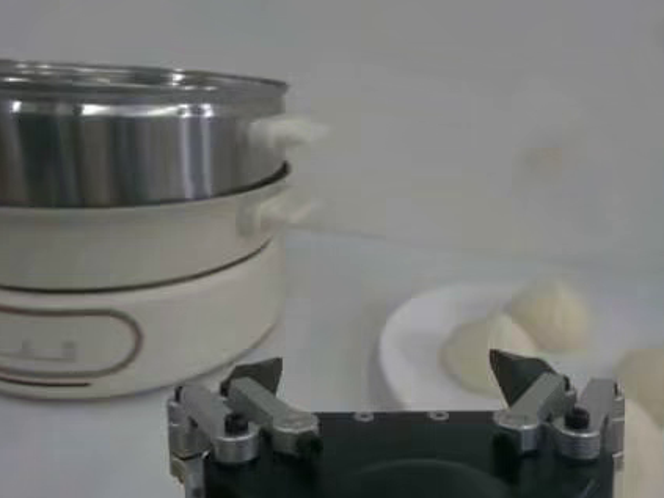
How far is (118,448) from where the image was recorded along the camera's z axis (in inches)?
13.88

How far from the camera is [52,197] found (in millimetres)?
319

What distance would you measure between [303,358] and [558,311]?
240mm

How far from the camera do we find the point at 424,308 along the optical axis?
0.519 metres

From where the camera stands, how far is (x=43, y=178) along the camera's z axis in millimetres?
314

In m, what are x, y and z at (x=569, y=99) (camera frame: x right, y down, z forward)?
(0.302, -0.190, 0.636)

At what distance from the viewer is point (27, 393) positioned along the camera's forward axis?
0.379 meters

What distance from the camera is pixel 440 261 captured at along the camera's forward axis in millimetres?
713

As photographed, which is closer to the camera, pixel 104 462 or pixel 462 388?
pixel 104 462

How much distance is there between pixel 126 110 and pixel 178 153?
1.54 inches

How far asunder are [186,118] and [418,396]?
0.862 ft

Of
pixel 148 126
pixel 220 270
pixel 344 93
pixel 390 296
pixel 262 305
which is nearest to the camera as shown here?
pixel 148 126

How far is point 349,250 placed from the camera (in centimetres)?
73.6

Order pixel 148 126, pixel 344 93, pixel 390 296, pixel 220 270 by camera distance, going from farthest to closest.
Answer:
1. pixel 344 93
2. pixel 390 296
3. pixel 220 270
4. pixel 148 126

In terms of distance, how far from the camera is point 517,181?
2.226ft

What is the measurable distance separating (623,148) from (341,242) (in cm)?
39.7

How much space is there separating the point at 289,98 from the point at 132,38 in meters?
0.247

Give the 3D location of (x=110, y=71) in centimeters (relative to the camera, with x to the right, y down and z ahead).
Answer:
(-23.2, -18.7, 55.7)

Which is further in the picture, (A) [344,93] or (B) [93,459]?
(A) [344,93]

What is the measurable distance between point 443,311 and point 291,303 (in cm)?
16.2

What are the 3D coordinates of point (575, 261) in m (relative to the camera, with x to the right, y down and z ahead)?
(0.335, 0.017, 0.689)

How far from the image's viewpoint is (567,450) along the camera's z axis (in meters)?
0.145

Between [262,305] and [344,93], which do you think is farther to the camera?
[344,93]
